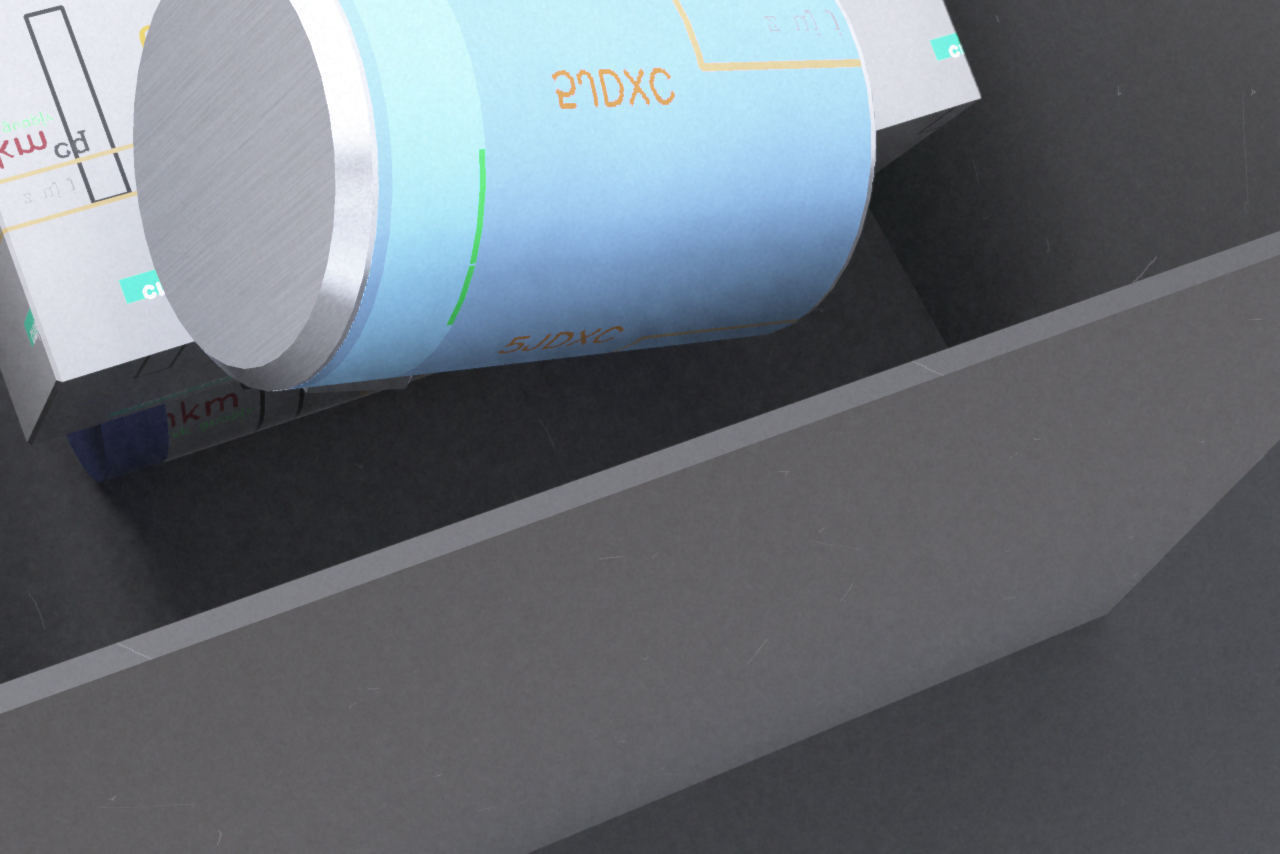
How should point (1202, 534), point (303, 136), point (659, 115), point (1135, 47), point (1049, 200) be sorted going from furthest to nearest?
point (1202, 534) → point (1049, 200) → point (1135, 47) → point (659, 115) → point (303, 136)

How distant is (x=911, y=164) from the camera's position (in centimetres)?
64.2

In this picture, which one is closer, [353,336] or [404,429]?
[353,336]

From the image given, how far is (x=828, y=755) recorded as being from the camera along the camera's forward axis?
1.962ft

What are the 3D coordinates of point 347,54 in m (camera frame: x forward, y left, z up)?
(0.364, 0.043, 0.055)

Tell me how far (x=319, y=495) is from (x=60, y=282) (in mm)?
158

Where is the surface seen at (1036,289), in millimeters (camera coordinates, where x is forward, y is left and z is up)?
(606, -98, 34)

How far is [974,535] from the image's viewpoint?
494mm

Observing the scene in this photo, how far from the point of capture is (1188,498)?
554 millimetres

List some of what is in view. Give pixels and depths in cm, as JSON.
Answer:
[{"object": "can", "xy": [494, 177], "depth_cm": 37.7}]

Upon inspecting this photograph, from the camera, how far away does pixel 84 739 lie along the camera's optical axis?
14.18 inches

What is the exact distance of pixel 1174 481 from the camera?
532 millimetres

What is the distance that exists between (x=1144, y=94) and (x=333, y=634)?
255 mm

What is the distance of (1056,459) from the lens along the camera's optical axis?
0.470 m

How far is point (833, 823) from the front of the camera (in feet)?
1.937

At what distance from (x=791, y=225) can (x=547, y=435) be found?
0.208m

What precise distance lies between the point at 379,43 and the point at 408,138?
0.049 feet

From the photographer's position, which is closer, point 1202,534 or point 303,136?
point 303,136
